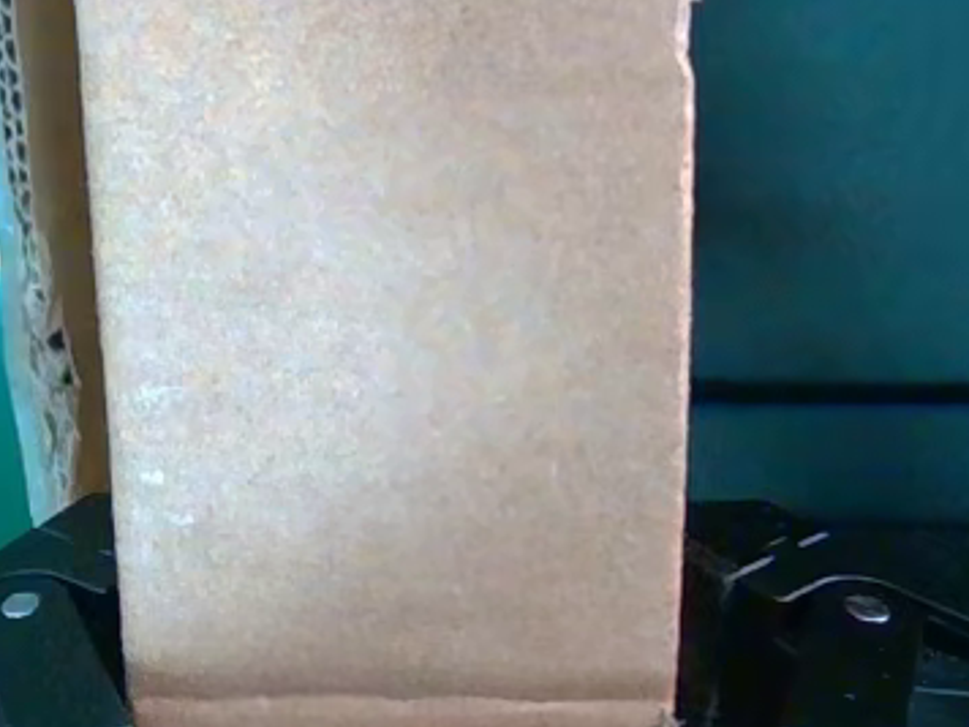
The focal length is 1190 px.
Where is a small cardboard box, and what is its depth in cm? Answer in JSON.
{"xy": [385, 265], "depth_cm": 11.3}
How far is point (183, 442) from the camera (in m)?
0.117
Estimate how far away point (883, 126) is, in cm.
40.4
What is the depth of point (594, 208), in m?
0.110
